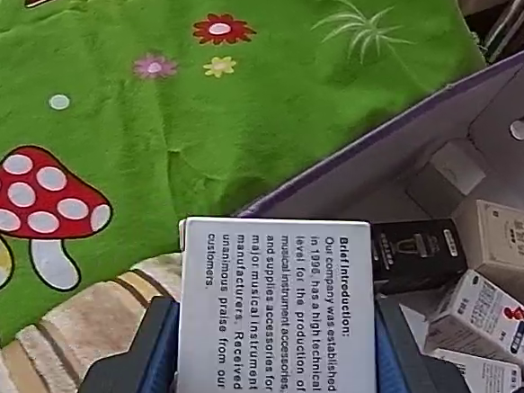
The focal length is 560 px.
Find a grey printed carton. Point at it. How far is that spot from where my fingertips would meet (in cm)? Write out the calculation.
Where the fingertips would meet: at (269, 310), depth ≈ 13.1 cm
Grey printed carton: at (279, 318), depth ≈ 10.6 cm
Forward = object depth − fingertip depth = 10.6 − 13.1 = -2.5 cm
Right of the fingertips ≈ 0.2 cm
Down from the fingertips ≈ -0.5 cm
Total distance = √(forward² + right² + down²) = √((-2.5)² + 0.2² + (-0.5)²) = 2.6 cm
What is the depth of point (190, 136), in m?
0.267
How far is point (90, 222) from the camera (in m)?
0.232
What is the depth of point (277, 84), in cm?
29.9
